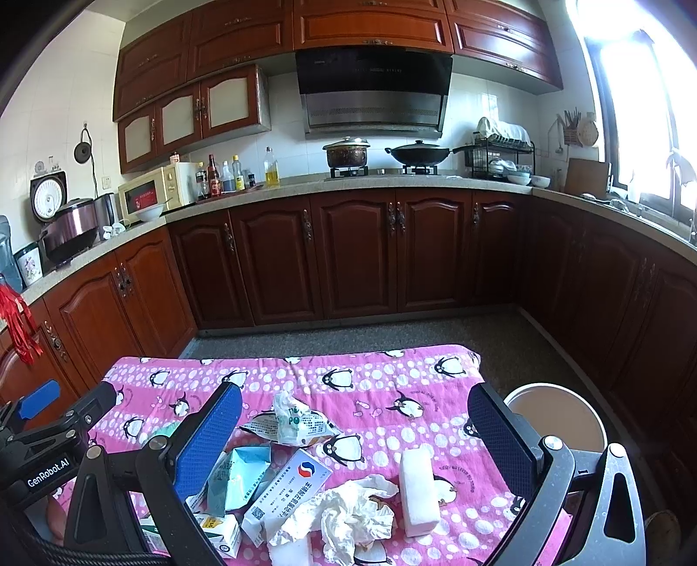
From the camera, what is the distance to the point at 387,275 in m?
1.377

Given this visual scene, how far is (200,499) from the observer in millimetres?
224

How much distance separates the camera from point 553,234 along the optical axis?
1045mm

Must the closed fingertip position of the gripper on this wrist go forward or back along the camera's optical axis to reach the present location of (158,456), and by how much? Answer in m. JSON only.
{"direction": "back", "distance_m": 0.071}

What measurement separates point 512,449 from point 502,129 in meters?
1.954

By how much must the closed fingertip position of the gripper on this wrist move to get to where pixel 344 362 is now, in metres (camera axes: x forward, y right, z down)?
(0.353, -0.013, 0.059)

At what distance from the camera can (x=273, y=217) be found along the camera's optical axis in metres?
1.193

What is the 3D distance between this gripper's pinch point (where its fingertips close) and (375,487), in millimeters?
198

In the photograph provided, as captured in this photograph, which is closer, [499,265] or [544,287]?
[544,287]

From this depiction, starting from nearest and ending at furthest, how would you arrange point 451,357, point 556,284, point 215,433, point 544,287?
point 215,433 < point 451,357 < point 556,284 < point 544,287

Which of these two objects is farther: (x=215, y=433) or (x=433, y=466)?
(x=433, y=466)

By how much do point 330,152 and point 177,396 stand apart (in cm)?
131.5

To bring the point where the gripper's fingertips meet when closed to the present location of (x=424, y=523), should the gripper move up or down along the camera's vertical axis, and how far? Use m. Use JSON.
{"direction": "down", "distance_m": 0.157}

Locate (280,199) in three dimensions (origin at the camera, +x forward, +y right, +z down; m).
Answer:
(1.151, -0.327, -0.515)

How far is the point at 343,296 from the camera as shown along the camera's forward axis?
4.679 ft

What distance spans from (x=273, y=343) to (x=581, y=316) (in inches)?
63.35

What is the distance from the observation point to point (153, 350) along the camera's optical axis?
103.1cm

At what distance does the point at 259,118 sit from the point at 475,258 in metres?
1.453

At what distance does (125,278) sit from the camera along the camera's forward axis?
33.56 inches

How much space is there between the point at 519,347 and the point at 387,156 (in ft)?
4.608

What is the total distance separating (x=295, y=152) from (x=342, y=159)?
1.531 ft

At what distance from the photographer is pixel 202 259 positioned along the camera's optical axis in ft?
4.146

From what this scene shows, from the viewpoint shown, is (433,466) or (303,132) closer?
(433,466)

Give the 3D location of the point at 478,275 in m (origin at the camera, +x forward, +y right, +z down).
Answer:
(1.402, 0.721, -0.195)

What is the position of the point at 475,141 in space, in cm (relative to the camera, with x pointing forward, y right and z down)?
(143.4, 84.8, -115.3)

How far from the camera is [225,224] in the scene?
118.3 centimetres

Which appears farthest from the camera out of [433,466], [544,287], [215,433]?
[544,287]
